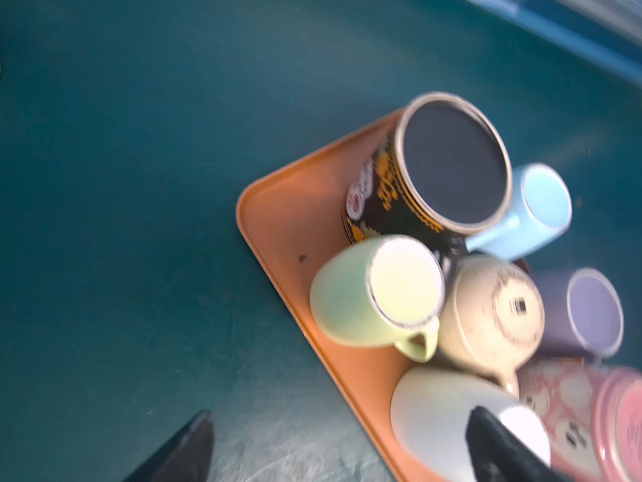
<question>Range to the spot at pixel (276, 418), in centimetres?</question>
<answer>22.2 cm or so.</answer>
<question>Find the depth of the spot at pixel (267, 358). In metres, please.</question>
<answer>0.234 m from the camera.</answer>
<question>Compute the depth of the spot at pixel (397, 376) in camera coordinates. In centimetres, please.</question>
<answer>Its depth is about 25.2 cm.</answer>
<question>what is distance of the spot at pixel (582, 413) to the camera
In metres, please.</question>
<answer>Approximately 0.175 m.</answer>
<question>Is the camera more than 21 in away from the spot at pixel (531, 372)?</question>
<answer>No</answer>
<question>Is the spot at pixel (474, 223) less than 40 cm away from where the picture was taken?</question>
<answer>Yes</answer>
